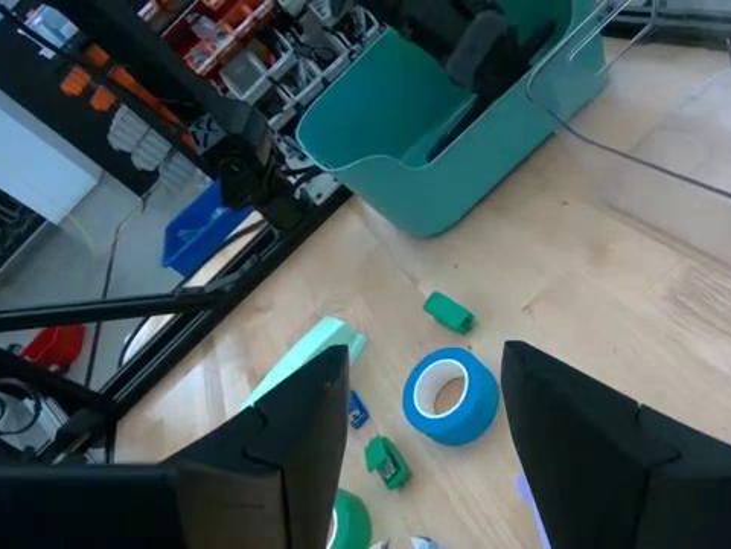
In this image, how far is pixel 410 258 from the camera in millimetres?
474

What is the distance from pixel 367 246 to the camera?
53.0 cm

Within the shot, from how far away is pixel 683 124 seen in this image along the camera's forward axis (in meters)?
0.363

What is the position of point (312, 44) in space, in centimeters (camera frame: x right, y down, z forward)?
(-23.3, -102.0, 220.6)

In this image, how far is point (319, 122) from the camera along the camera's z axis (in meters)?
0.542

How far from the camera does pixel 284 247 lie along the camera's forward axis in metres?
0.617

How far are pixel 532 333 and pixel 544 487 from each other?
0.890ft

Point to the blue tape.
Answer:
[450, 398]

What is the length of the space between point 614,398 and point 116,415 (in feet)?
2.300

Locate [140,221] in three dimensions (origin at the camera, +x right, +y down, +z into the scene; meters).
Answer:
(-1.783, -0.417, 3.958)

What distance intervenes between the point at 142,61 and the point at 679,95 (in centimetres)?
47.5

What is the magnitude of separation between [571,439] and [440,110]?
21.47 inches

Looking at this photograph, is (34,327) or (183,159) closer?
(34,327)

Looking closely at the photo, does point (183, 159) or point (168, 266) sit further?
point (183, 159)

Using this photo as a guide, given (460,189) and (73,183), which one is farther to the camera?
(73,183)

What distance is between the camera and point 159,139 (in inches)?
100.72

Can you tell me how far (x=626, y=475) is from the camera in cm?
6.1

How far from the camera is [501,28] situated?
0.365 meters
